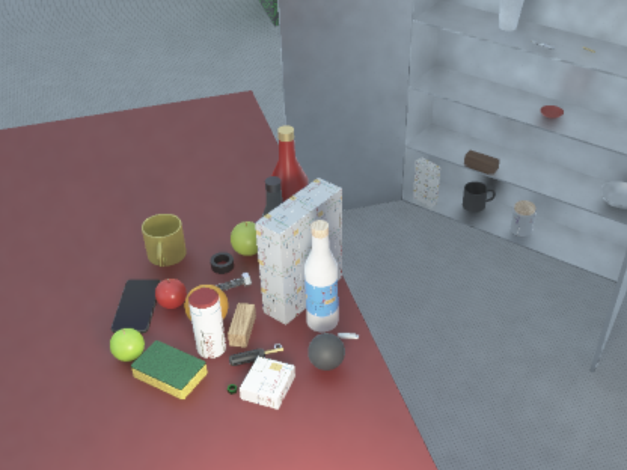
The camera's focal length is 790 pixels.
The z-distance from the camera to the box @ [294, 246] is 143 cm.
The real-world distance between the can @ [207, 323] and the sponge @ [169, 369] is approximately 11 cm.
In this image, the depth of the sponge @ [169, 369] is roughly 139 cm.
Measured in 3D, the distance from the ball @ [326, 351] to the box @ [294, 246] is 20 cm.
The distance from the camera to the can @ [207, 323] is 139 cm.
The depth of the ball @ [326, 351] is 137 cm.
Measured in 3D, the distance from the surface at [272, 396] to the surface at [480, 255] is 168 cm.
